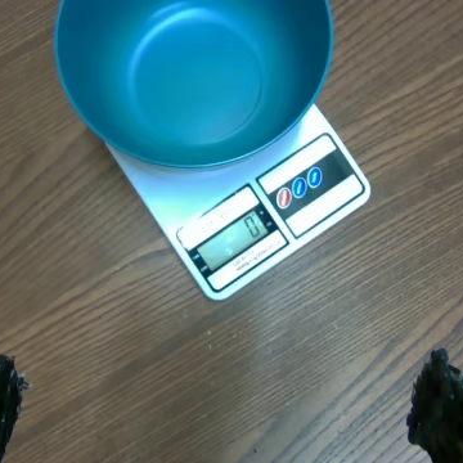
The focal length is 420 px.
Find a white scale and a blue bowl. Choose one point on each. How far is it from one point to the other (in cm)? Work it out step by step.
White scale: at (243, 211), depth ≈ 31.6 cm
Blue bowl: at (194, 75), depth ≈ 31.4 cm
Offset across the image ≈ 10.9 cm
Depth offset = 31.6 - 31.4 = 0.2 cm
Total distance = √(offset across the image² + depth offset²) = √(10.9² + 0.2²) = 10.9 cm
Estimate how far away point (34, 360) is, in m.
0.322
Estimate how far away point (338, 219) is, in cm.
32.1
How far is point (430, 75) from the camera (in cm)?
35.2
